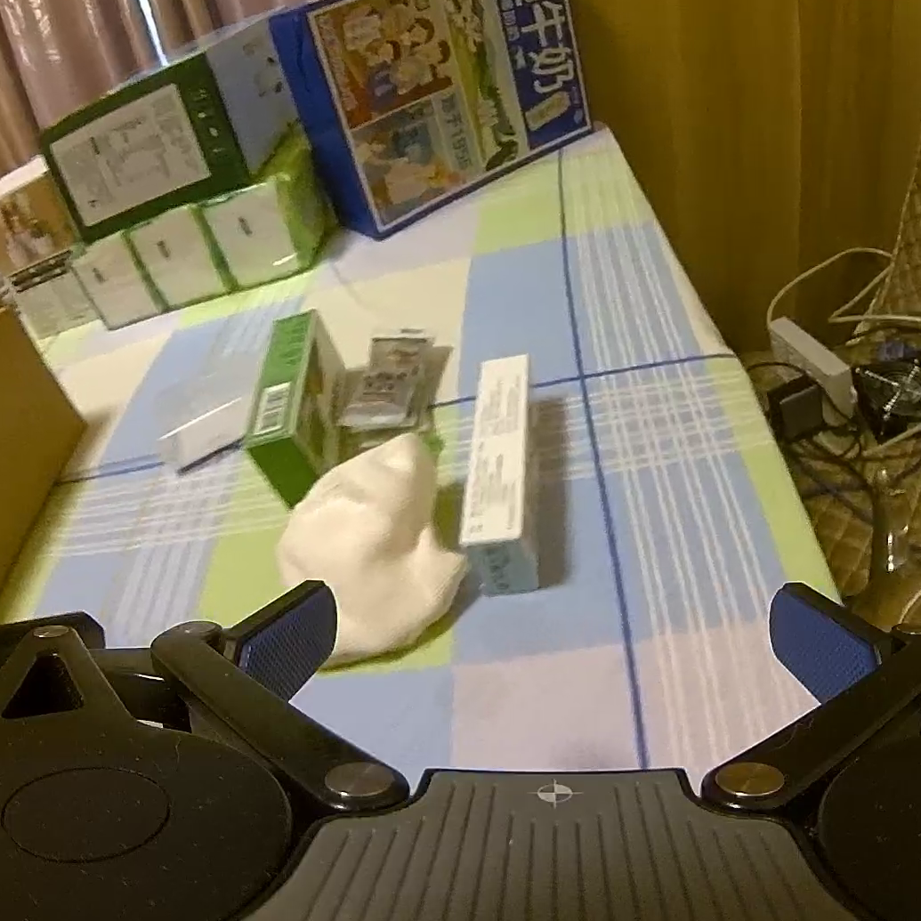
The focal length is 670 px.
Camera-to-white carton at (498, 509) range?
A) 40.7 centimeters B) 20.0 centimeters C) 28.5 centimeters D) 14.0 centimeters
Answer: C
Would the white carton at (498, 509) go between two walls 6 centimeters apart?
A) No B) Yes
Answer: B
How far is the small green box at (290, 440) from me, looking through this camera?
A) 7.5 centimeters B) 12.3 centimeters C) 32.6 centimeters D) 20.0 centimeters
Answer: C
how far is it the small green box at (290, 440) to the white carton at (498, 509)
A) 3.0 centimeters B) 6.1 centimeters C) 12.3 centimeters
Answer: C
